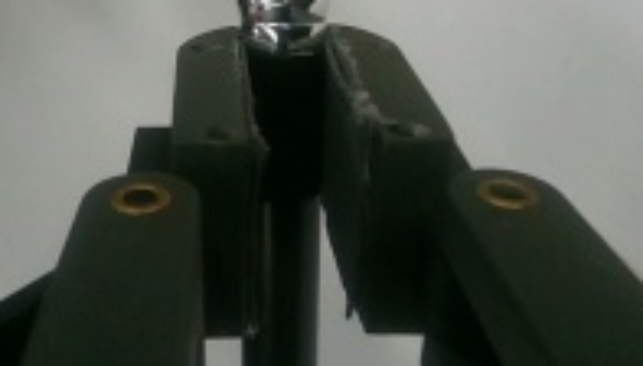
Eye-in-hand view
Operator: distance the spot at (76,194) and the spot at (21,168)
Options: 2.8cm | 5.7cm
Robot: 2.8cm
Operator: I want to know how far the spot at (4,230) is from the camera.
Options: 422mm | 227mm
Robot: 227mm
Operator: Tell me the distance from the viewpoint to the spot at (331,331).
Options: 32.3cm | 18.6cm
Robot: 18.6cm
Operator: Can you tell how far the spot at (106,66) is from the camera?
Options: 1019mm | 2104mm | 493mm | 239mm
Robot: 239mm
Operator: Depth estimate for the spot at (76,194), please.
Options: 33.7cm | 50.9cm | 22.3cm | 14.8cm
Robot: 22.3cm
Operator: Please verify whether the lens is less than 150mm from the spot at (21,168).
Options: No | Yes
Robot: No
